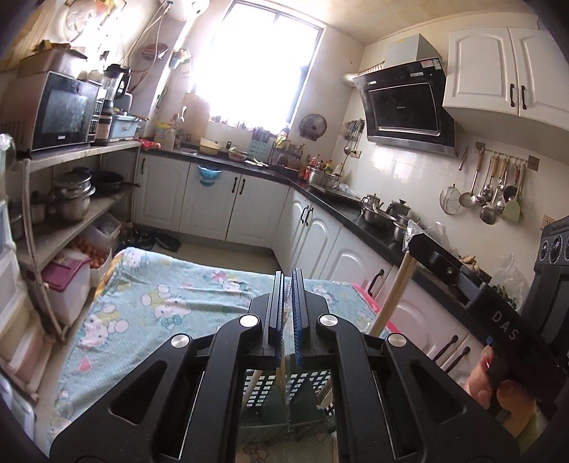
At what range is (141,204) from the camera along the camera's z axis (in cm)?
147.5

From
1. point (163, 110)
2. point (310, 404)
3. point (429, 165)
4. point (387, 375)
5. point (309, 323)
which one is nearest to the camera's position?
point (387, 375)

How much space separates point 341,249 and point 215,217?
1084 millimetres

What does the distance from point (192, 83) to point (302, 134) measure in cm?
127.9

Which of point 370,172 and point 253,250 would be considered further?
point 253,250

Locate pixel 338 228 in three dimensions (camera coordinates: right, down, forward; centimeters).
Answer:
(27.5, 0.4, 109.1)

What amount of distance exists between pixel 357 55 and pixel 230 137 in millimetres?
1858

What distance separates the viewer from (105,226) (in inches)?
39.53

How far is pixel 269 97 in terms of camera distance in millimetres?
2023

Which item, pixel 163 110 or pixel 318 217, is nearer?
pixel 318 217

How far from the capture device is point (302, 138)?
2.164 meters

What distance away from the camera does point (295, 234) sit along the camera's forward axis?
5.098 ft

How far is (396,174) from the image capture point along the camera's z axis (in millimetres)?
1425

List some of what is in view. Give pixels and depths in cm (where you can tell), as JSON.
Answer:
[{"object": "bright window", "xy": [260, 61]}, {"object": "pale blue cartoon-print cloth", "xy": [171, 303], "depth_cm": 41.3}, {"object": "microwave", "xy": [60, 110]}, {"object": "range hood", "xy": [405, 100], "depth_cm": 109.7}]

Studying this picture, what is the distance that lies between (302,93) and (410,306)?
2194 mm

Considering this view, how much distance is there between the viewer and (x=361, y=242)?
90.5cm

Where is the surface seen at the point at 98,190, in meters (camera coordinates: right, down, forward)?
(-1.190, -0.236, 1.018)

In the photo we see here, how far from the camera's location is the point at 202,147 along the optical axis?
1.755 meters
